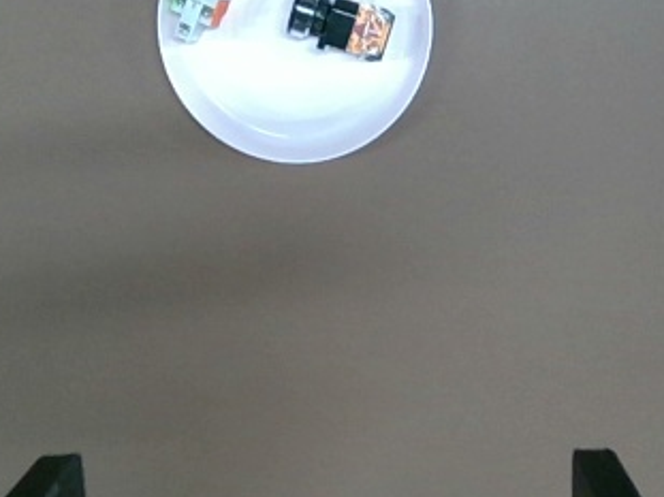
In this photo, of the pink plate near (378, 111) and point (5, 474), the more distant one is point (5, 474).
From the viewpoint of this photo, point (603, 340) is 24.2 inches away.
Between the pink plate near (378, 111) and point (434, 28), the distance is 2.7 inches.
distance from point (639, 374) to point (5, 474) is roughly 19.3 inches
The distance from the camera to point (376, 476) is 25.8 inches.
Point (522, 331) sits 24.3 inches from the camera.
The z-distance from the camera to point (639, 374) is 24.5 inches.
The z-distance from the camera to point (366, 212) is 23.5 inches.
